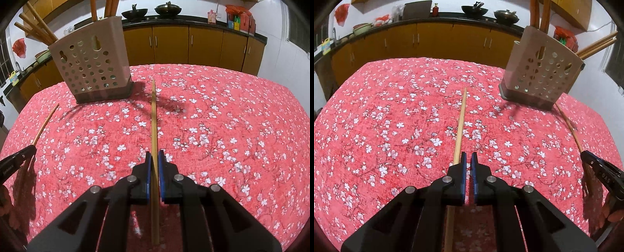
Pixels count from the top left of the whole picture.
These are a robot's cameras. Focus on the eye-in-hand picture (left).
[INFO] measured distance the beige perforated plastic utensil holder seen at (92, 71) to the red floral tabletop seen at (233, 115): 24.3 centimetres
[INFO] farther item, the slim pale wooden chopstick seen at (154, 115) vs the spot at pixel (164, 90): The spot at pixel (164, 90)
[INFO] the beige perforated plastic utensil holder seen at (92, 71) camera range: 16.4 centimetres
